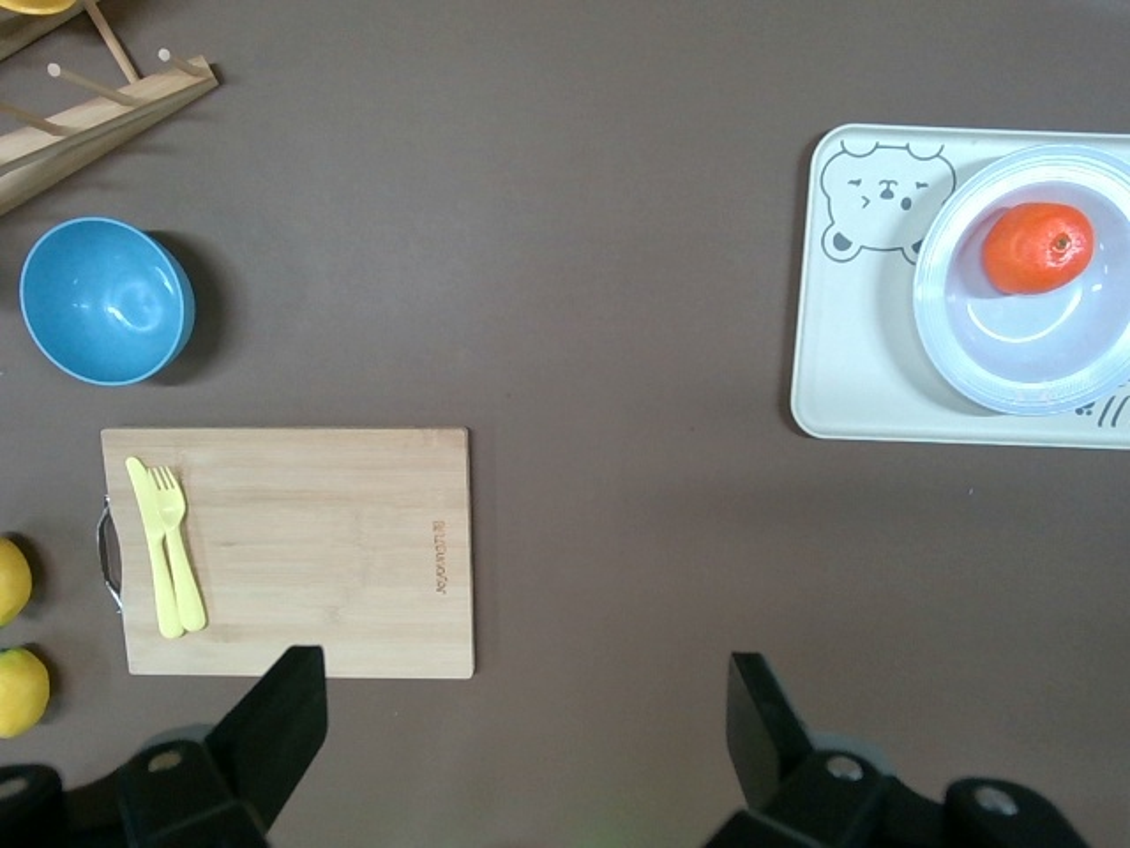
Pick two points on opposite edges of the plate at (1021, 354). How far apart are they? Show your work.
Physical size ≈ 22.5 cm
Edge pixels: (1021, 151), (1021, 414)
Apparent size = 414 − 151 = 263 px
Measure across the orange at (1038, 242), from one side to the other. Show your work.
Physical size ≈ 7.0 cm
Edge pixels: (1038, 204), (1038, 292)
Apparent size = 292 − 204 = 88 px
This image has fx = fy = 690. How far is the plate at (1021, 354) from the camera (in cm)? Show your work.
Distance from the camera = focal length × physical size / apparent size = 690 × 22.5 / 263 = 59.0 cm
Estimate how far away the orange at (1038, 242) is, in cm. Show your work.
Distance from the camera = focal length × physical size / apparent size = 690 × 7.0 / 88 = 54.9 cm
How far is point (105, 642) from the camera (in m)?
0.66
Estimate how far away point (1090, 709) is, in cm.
65.5
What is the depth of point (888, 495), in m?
0.62
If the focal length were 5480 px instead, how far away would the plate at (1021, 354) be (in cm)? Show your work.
Distance from the camera = focal length × physical size / apparent size = 5480 × 22.5 / 263 = 468.8 cm
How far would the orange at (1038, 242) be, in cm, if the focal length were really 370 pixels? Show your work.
Distance from the camera = focal length × physical size / apparent size = 370 × 7.0 / 88 = 29.4 cm
